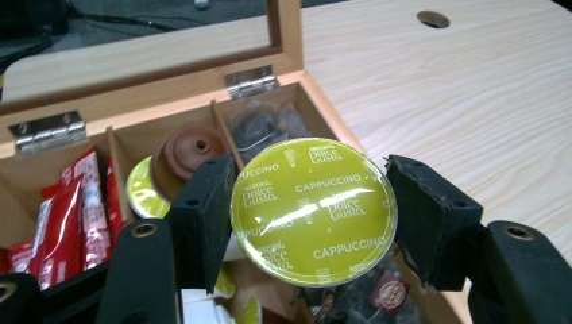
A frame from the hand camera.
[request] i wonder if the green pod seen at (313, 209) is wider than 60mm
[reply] No.
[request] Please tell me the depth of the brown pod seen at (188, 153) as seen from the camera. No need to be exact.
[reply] 165mm.
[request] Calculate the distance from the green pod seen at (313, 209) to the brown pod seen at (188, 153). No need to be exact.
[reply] 102mm.
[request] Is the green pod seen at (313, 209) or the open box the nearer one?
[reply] The green pod.
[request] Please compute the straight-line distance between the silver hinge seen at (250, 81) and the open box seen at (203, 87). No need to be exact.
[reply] 36mm.
